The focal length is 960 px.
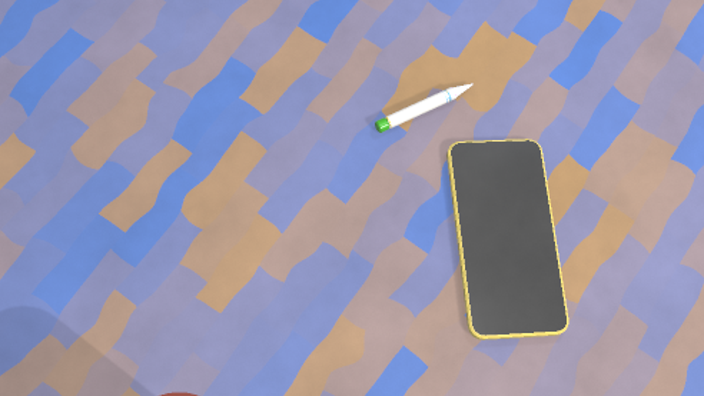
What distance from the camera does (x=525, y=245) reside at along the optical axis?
0.75 meters

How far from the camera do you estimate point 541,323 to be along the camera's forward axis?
2.392 ft

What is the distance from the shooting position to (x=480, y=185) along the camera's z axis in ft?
2.50

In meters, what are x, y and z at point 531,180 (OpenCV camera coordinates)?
(0.143, -0.013, 0.769)

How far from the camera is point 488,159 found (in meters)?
0.77

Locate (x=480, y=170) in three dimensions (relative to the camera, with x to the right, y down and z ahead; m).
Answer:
(0.102, -0.021, 0.767)

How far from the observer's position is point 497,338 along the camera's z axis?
724 millimetres

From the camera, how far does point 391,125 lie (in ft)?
2.53

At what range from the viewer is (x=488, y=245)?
746 millimetres

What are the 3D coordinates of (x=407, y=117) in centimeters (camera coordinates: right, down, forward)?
(4.4, -6.4, 77.6)

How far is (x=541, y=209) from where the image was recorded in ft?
2.50

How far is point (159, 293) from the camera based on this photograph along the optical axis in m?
0.71
